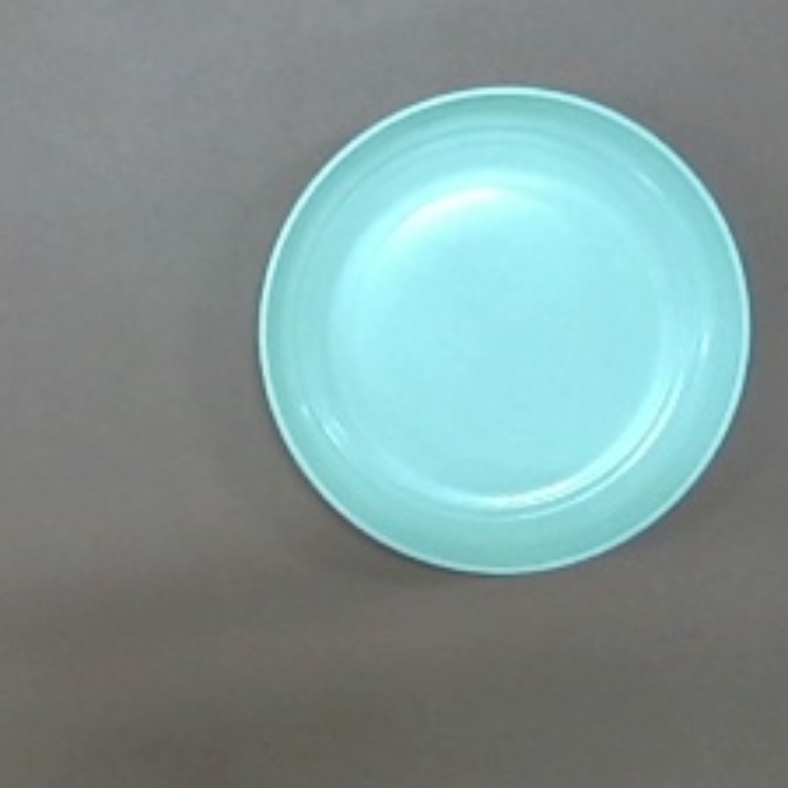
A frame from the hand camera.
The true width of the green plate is 20cm.
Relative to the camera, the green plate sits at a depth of 57cm.
